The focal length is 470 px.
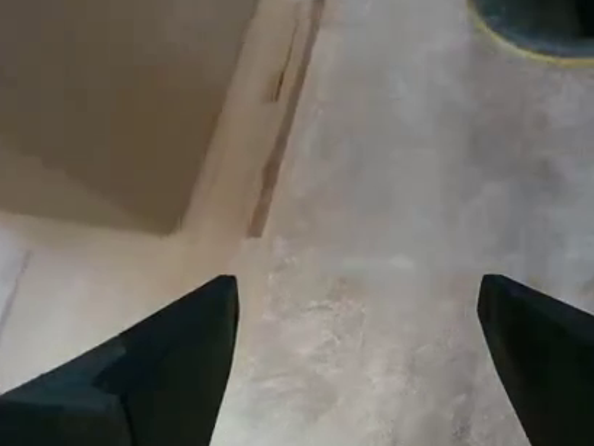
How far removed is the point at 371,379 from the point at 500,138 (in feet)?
0.52

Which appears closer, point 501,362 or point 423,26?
point 501,362

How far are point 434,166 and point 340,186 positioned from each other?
59 millimetres

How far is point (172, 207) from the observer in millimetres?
321

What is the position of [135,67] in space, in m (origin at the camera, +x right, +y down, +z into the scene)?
(-0.094, -0.091, 0.278)

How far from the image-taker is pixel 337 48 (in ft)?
1.11

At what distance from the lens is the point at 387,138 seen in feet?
0.98

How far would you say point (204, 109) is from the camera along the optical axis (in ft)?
1.10

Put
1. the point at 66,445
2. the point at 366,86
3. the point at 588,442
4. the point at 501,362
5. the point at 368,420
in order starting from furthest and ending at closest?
1. the point at 366,86
2. the point at 368,420
3. the point at 501,362
4. the point at 588,442
5. the point at 66,445

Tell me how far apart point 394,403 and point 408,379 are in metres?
0.01

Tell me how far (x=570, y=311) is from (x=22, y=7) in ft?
0.80

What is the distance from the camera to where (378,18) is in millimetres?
337

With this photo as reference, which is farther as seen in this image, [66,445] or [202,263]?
[202,263]

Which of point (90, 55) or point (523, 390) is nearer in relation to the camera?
point (523, 390)

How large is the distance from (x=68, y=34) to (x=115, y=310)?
16.8cm

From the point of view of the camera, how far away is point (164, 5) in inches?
11.30

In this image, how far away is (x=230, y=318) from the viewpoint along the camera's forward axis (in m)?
0.10

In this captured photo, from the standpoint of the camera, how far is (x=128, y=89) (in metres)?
0.28

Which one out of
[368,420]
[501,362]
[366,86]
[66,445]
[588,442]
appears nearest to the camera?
[66,445]

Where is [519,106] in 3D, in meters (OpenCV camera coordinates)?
(0.136, -0.071, 0.278)

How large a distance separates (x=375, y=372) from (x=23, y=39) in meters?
0.23

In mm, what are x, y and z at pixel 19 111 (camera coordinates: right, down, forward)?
(-129, -52, 225)

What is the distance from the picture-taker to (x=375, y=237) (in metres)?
0.28
